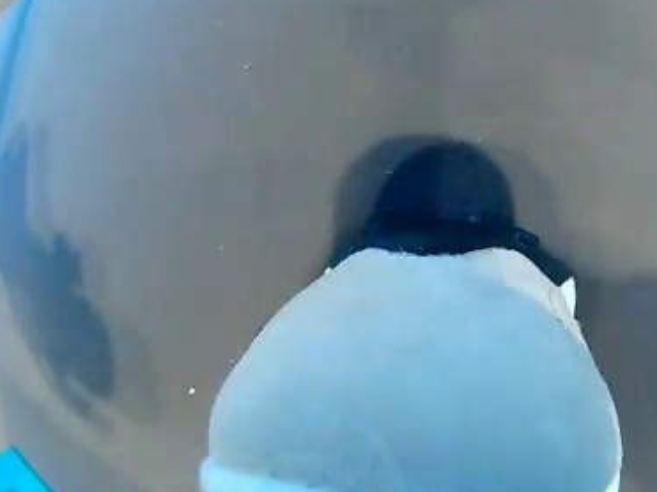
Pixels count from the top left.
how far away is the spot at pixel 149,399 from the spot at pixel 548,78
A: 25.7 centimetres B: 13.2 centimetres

A

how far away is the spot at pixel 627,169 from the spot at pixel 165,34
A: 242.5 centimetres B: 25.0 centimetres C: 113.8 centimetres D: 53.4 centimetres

B

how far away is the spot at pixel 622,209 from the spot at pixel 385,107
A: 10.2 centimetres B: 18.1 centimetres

A

